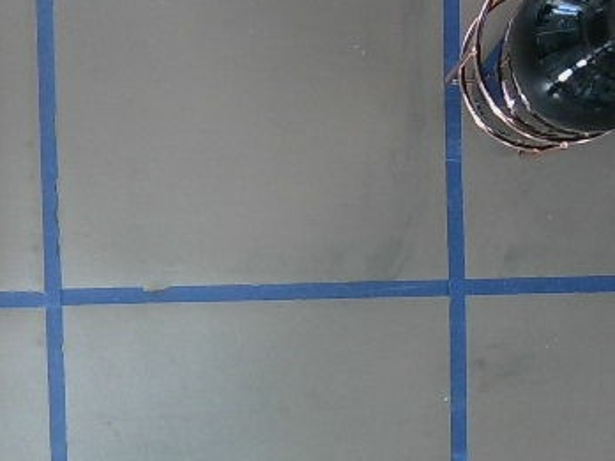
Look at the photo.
The camera is separated from the surface at (255, 276) by 49.8 centimeters.
The distance between the lens and the surface at (324, 253) is 49.4 centimeters.
The surface at (193, 163) lies at roughly 49.9 centimeters from the camera.
The surface at (479, 366) sits 48.9 centimeters from the camera.
A string stretched from the surface at (99, 334) to the surface at (561, 340) would measure 28.0 centimeters.
Relative to the camera, the surface at (99, 334) sits at a depth of 50.6 centimeters.
